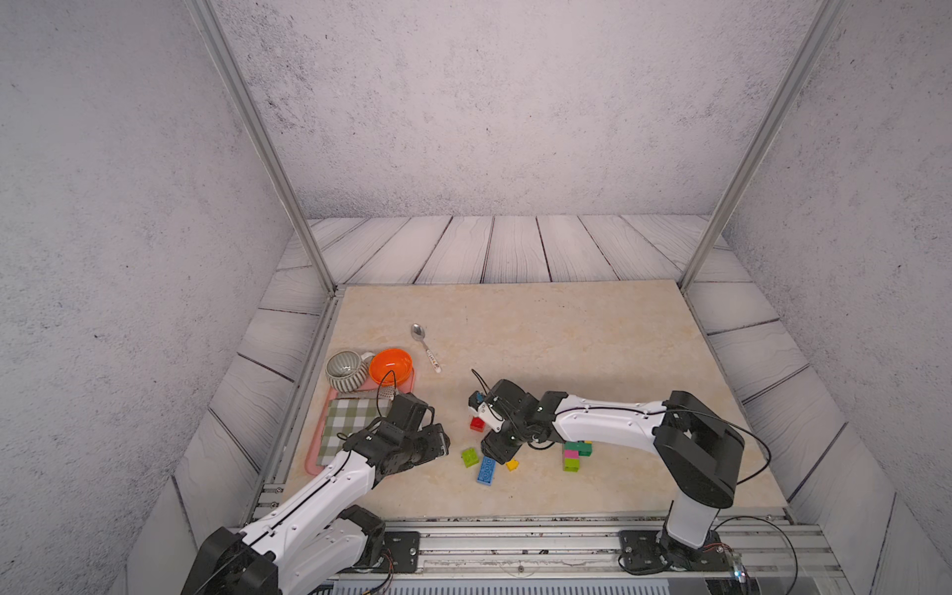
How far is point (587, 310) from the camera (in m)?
1.171
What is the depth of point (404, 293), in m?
1.237
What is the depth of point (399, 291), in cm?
123.9
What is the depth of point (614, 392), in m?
1.008
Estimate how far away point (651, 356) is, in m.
1.059
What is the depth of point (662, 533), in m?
0.653
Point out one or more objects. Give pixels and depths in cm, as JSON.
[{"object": "lime lego brick", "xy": [470, 457], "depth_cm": 85.9}, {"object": "grey ribbed cup", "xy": [347, 371], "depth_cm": 101.8}, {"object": "metal spoon", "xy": [417, 330], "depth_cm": 109.5}, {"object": "aluminium base rail", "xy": [521, 542], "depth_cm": 76.9}]
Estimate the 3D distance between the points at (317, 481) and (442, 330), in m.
0.640
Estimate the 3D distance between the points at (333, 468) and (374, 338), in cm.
59.3
